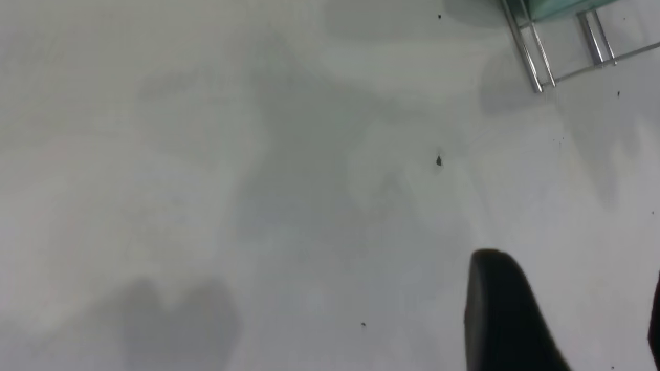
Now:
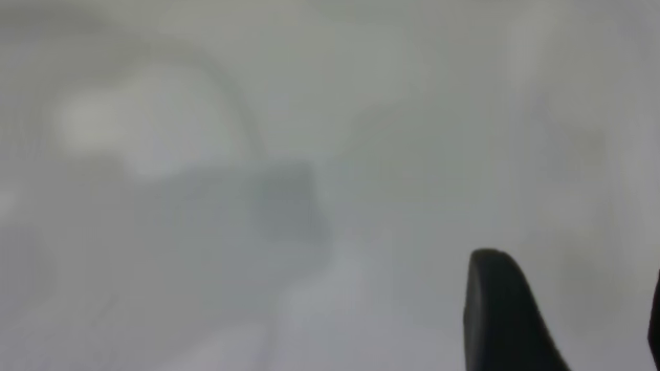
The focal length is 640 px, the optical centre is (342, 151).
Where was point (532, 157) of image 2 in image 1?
[285, 358]
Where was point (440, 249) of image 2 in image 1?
out of view
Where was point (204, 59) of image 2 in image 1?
out of view
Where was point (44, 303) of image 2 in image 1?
out of view
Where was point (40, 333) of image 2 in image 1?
out of view
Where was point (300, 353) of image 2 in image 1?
out of view
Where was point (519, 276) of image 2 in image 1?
on the gripper
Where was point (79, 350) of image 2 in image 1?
out of view
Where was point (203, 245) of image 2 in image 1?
out of view
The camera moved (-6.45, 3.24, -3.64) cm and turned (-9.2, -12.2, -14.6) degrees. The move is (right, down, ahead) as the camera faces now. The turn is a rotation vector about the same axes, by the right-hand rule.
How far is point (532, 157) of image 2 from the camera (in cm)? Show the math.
In image 1: (285, 358)
Lens distortion: small
Without the rotation = (285, 358) rotated by (9.2, 12.2, 14.6) degrees = (384, 246)
Disparity in x = 384 - 532 = -148 px
Pixels from centre = 384 - 342 = 42 px
Depth = (focal length · move right - pixels from centre · move ahead) / disparity = (640 · (-6.45) - 42 · (-3.64)) / (-148) = (-4128 - (-152.88)) / (-148) = -3975.12 / (-148) = 26.9 cm
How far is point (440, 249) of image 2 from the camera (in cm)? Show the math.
In image 1: out of view, so can't triangulate
Depth by eye ≈ 25.6 cm
